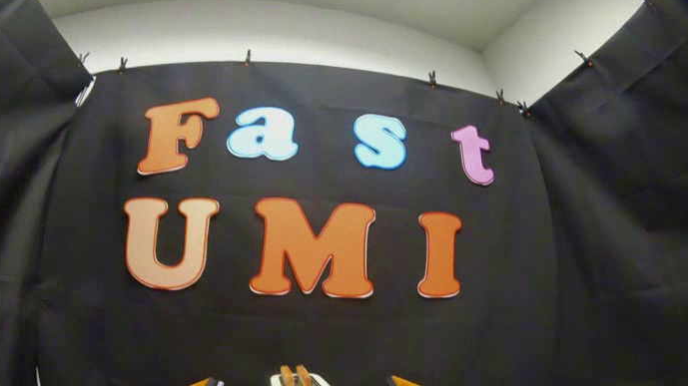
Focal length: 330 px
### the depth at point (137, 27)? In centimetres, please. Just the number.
172.0

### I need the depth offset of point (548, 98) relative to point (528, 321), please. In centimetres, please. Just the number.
46.2

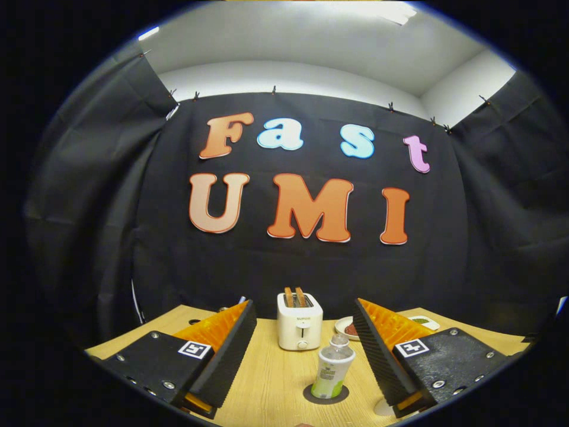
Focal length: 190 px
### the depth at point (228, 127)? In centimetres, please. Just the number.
87.7

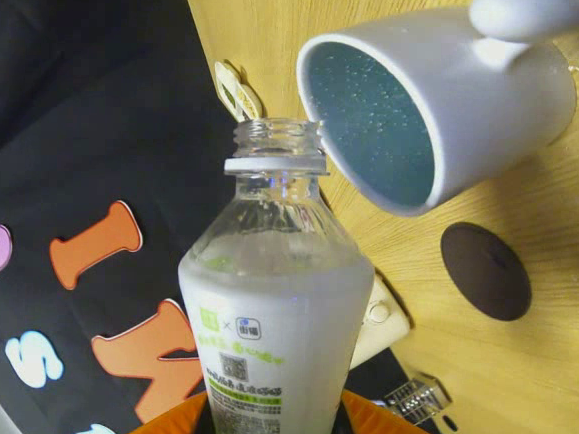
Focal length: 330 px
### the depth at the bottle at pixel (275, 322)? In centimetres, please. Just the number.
7.7

